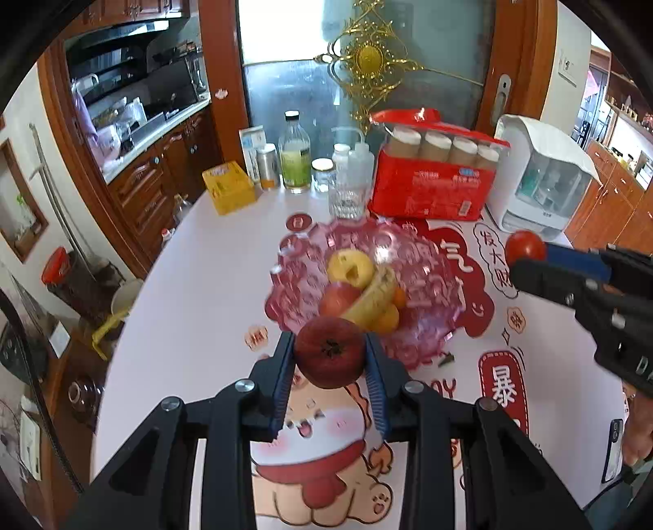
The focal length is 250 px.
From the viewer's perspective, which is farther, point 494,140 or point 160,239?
point 160,239

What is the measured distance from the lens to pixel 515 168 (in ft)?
1.320

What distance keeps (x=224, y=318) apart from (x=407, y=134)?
46.0 cm

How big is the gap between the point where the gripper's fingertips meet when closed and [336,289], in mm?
209

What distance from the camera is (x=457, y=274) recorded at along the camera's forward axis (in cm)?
44.1

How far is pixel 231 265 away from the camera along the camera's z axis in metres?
0.458

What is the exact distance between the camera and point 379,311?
303 millimetres

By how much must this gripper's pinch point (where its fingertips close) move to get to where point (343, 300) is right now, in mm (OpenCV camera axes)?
(25, -3, 200)

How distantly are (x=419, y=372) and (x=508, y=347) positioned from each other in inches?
7.34

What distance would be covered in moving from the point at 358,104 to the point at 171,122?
4.686 feet

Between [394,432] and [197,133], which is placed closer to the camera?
[394,432]

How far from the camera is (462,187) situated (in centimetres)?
45.3

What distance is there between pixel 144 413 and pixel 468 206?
0.758m

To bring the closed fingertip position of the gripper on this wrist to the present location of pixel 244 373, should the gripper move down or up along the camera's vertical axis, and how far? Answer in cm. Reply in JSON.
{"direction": "down", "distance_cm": 10.7}

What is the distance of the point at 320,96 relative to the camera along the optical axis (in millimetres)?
506

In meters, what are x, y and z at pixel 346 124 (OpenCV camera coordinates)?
(0.056, -0.389, 0.560)

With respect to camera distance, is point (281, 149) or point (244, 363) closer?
point (244, 363)

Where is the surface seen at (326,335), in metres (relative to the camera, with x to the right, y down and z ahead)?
(0.001, 0.026, 0.106)

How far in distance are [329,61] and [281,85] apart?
0.134 m

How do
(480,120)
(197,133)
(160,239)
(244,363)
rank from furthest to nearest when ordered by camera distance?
(197,133)
(160,239)
(480,120)
(244,363)

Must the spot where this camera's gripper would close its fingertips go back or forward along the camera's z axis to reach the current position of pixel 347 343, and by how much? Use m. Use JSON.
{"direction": "back", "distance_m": 0.025}

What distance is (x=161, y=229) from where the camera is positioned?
1302 mm

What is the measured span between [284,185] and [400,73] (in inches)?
16.08

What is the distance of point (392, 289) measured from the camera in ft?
1.047

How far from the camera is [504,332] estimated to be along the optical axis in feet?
1.186

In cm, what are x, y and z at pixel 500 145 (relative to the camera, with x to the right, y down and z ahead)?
(38.5, -28.6, 39.3)

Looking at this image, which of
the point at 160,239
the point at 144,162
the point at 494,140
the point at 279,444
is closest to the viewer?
the point at 279,444
